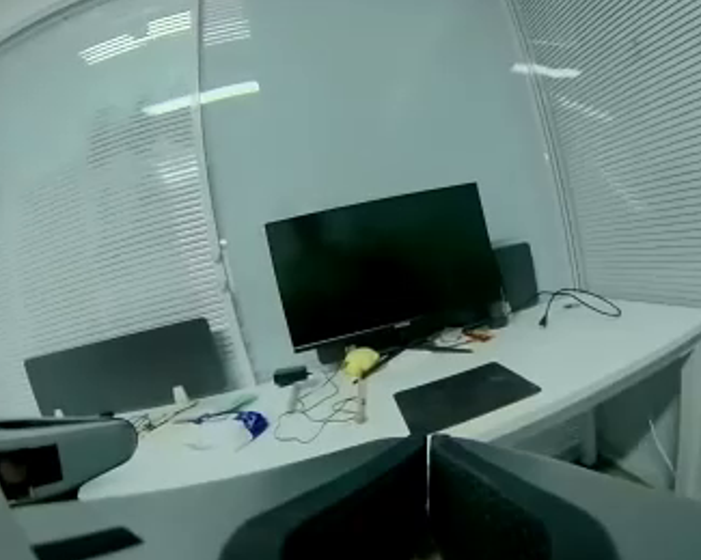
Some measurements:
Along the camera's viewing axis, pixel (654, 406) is 768 mm out.
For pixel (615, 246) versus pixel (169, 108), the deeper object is pixel (169, 108).
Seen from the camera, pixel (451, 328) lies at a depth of 1014 mm.
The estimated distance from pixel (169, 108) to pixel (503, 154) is 1191 mm.
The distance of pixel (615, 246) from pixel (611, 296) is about 195 mm.
